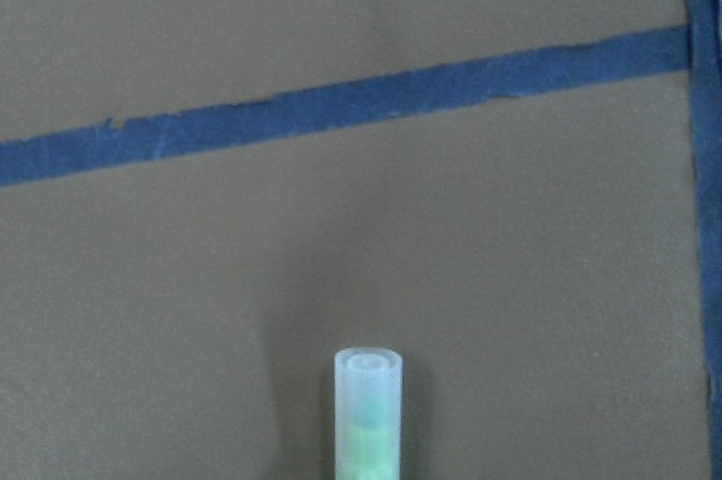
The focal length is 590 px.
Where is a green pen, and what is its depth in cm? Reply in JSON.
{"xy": [365, 372], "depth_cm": 13.5}
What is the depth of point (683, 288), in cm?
14.4
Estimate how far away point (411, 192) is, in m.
0.139
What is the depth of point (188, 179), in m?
0.138
